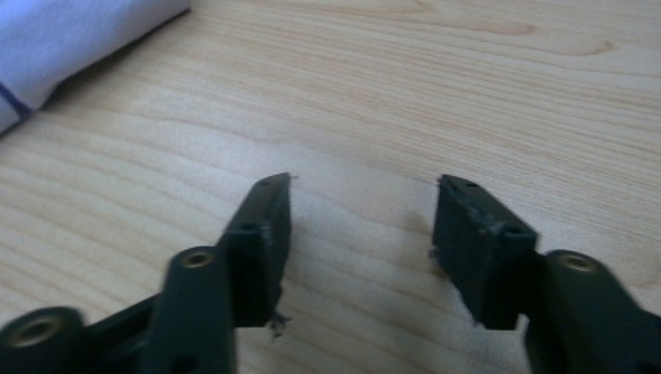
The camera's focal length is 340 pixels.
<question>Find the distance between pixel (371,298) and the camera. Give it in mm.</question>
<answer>102</answer>
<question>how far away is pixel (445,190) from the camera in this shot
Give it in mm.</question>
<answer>86</answer>
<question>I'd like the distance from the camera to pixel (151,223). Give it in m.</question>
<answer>0.113</answer>
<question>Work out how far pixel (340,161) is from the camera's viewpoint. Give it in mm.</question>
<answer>124</answer>
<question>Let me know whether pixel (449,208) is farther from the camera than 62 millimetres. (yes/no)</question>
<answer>yes</answer>
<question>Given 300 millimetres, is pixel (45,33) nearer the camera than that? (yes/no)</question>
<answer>yes</answer>
